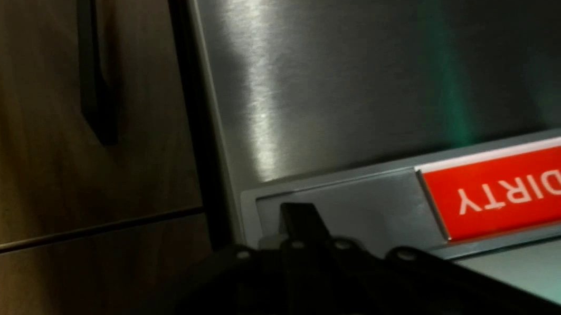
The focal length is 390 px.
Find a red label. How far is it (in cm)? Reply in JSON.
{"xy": [496, 195], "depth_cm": 18.6}
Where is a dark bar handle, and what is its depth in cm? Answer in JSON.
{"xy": [95, 91], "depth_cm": 21.4}
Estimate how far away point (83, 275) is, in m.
0.206
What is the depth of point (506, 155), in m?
0.194
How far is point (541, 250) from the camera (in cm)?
17.3
